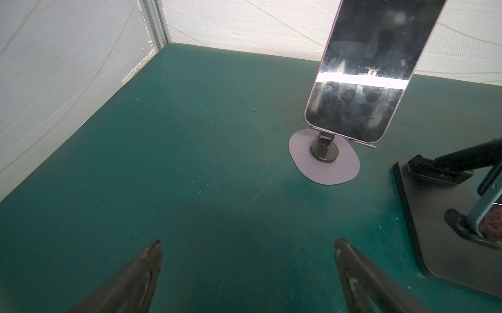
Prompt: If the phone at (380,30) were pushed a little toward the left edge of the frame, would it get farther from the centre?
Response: no

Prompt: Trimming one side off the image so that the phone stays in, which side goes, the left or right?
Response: left

